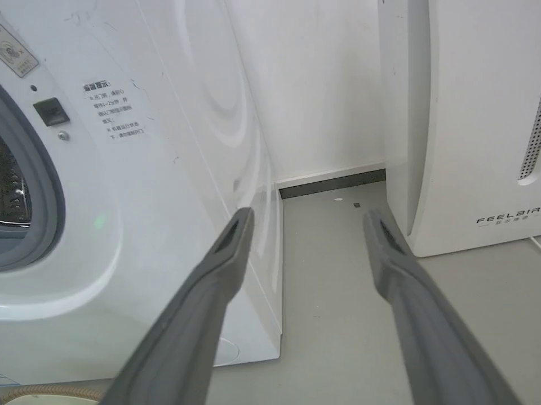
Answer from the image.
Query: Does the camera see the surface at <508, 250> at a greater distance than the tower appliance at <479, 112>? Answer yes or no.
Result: Yes.
